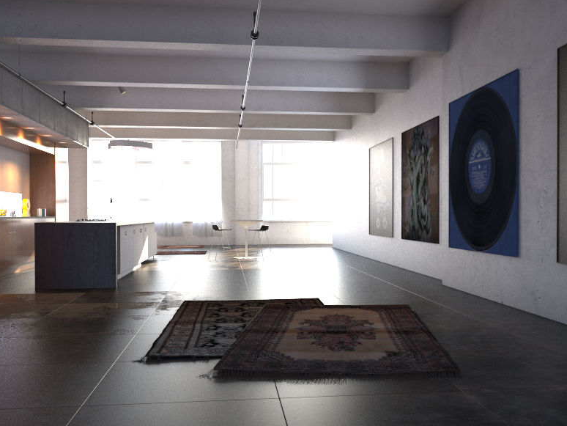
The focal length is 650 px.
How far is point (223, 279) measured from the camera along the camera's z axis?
10.7 metres

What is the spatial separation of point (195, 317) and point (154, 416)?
3.23 metres

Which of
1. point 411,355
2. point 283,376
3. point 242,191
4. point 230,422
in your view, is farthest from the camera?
point 242,191

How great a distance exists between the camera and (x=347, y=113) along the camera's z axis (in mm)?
15332

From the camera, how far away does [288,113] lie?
15383 mm

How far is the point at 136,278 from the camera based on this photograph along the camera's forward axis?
11087 mm

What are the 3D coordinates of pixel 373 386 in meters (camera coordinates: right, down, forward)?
(0.55, 1.07, 3.97)

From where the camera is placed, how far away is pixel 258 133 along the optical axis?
68.3 feet

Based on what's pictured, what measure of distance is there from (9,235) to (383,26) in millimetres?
7442

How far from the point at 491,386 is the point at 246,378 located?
1546 mm

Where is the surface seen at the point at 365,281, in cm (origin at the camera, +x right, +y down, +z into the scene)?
(131, 109, 1023)

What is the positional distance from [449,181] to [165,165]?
15421mm

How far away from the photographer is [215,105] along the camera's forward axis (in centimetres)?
1498

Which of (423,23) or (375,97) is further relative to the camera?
(375,97)

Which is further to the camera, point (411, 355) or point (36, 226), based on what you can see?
point (36, 226)

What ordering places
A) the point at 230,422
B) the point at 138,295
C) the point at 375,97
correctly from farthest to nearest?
1. the point at 375,97
2. the point at 138,295
3. the point at 230,422

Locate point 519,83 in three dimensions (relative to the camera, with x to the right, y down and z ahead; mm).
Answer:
(2641, -1451, 7165)

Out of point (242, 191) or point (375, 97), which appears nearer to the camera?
point (375, 97)

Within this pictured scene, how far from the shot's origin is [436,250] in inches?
423

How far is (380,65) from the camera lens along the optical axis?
12355 millimetres

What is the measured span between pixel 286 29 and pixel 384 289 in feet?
13.0

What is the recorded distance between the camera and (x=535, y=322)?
623 centimetres

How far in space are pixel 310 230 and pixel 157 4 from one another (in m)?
15.5
